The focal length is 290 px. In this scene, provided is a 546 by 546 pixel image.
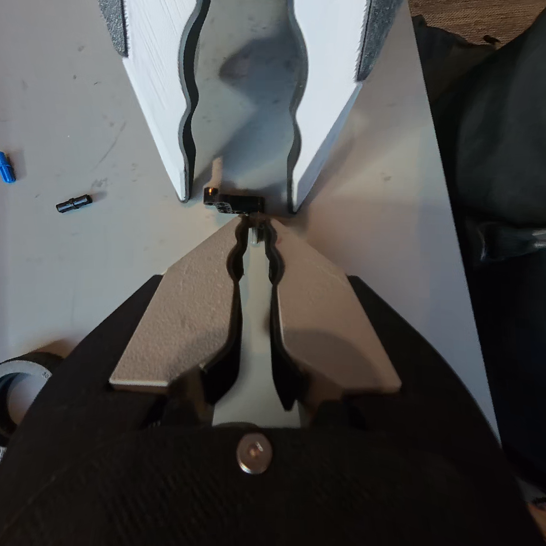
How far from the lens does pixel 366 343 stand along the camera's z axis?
7.7 cm

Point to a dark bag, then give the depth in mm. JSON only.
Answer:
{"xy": [533, 162], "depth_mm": 143}

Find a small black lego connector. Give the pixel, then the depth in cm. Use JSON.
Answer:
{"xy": [235, 202], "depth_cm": 14.3}

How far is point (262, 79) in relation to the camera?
0.155 metres

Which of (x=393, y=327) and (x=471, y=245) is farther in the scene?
(x=471, y=245)

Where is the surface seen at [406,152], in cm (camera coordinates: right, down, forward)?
(7.3, -6.7, 16.0)

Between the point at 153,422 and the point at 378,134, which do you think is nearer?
the point at 153,422

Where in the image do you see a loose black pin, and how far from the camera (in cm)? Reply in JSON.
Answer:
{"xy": [74, 202], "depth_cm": 14.1}

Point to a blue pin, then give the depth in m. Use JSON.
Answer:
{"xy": [3, 166], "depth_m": 0.138}

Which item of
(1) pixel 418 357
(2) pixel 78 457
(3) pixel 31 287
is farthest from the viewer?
(3) pixel 31 287

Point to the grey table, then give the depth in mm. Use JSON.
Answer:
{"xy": [21, 68], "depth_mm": 145}

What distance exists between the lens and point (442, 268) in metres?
0.159

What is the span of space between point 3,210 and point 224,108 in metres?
0.127

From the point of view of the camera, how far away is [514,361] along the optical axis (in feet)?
0.536

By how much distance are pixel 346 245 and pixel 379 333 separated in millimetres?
83

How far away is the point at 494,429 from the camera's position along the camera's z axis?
15.6 cm

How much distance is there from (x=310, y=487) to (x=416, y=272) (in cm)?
13.3

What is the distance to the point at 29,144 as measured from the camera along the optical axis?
144 millimetres

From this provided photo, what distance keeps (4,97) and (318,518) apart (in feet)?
0.730

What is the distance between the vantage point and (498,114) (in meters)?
0.160

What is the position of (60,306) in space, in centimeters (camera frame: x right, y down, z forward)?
(-10.7, 1.6, 14.4)

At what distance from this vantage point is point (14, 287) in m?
0.143
